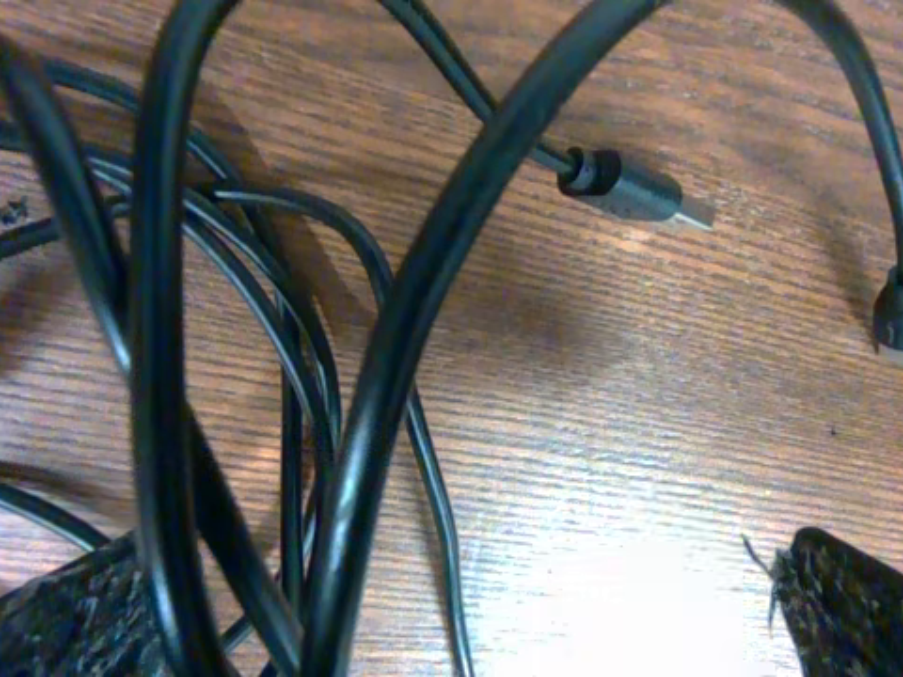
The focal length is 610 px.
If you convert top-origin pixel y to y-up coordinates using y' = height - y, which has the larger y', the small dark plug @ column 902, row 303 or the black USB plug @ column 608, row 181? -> the black USB plug
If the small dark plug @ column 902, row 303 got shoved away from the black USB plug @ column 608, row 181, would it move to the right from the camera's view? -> yes
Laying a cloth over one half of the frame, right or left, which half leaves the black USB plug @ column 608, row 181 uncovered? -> left
